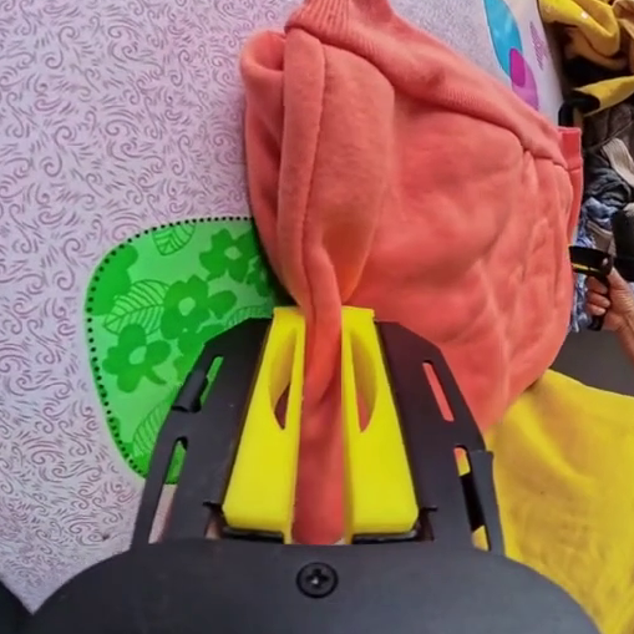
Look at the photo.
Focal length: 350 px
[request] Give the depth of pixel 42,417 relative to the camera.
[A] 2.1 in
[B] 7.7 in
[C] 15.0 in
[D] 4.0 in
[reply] D
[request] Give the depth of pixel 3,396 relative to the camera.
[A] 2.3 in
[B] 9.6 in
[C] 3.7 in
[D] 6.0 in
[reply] C
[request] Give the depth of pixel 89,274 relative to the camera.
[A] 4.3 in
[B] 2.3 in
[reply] A
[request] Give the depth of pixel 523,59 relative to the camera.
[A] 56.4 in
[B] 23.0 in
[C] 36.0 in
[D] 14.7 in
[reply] D
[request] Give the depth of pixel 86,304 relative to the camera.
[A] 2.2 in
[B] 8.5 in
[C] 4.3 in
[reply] C
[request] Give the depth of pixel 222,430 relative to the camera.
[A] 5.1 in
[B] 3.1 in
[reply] B
